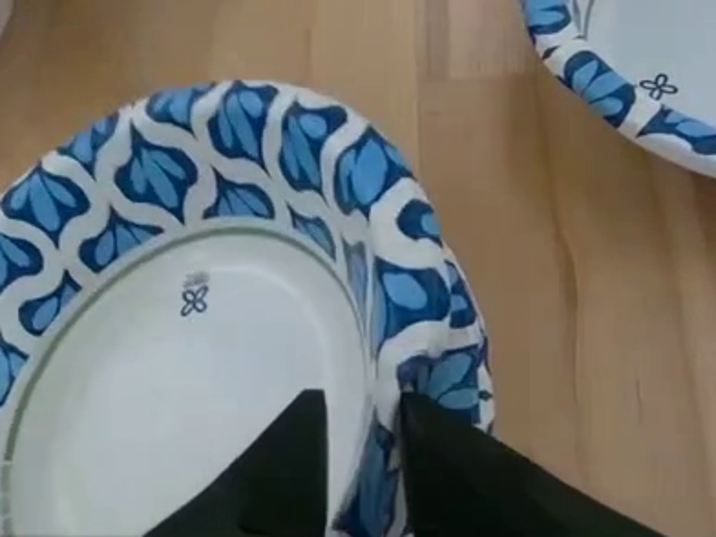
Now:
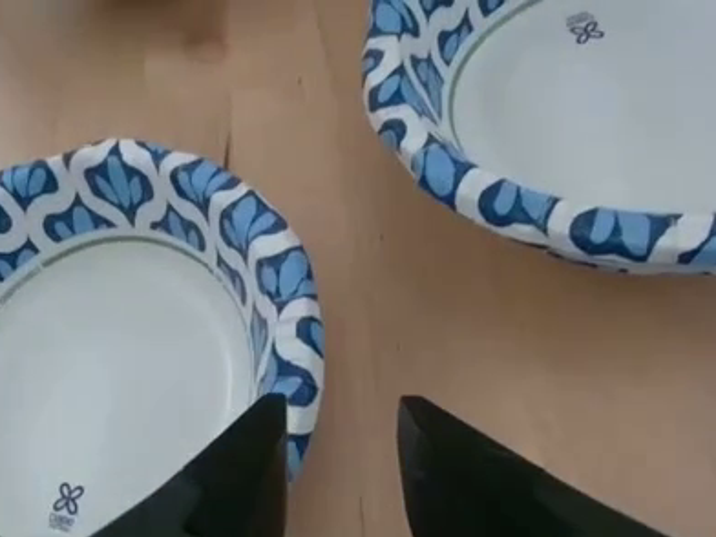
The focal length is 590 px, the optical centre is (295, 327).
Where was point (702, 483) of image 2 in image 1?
out of view
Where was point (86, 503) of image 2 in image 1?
out of view
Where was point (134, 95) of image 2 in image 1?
out of view
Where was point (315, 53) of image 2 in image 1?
out of view
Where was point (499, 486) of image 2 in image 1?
on the gripper
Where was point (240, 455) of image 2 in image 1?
on the gripper
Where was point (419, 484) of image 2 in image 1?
on the gripper
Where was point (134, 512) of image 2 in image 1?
on the gripper
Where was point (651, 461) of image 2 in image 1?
out of view
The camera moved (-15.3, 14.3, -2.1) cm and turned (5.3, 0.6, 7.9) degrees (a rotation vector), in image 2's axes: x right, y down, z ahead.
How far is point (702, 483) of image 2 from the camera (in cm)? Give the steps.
Same point in image 1: out of view, so can't triangulate
Estimated depth ≈ 16.8 cm
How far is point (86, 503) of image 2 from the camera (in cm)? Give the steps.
Same point in image 1: out of view, so can't triangulate
Estimated depth ≈ 20.9 cm
